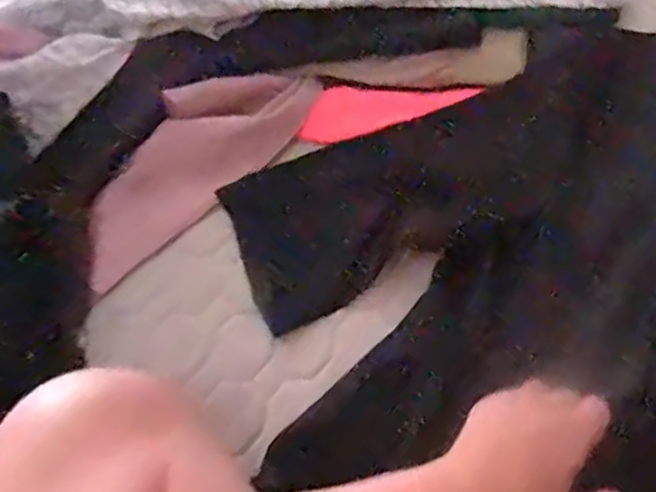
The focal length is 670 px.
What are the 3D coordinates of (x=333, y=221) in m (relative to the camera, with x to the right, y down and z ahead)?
(0.009, -0.024, 0.590)

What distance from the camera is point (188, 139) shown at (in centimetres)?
62.1

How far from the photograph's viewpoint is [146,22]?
1.932 feet

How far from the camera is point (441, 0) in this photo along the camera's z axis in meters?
0.568

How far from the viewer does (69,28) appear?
0.595 m

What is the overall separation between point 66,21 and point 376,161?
276 millimetres

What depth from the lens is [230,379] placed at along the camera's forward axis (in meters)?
0.573

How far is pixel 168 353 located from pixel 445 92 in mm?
307

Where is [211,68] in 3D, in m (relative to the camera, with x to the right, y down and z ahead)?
(-0.097, -0.158, 0.608)

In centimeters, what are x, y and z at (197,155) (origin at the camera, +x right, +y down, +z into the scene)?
(-10.7, -8.3, 62.2)

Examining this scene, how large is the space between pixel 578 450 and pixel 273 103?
0.381m

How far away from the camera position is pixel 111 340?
23.40 inches

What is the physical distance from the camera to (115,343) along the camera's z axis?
0.593m

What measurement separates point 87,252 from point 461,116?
1.087ft

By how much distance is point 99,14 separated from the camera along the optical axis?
0.589m

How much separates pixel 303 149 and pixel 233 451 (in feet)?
0.799

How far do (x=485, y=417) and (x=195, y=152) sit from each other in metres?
0.336

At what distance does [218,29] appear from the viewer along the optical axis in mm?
594
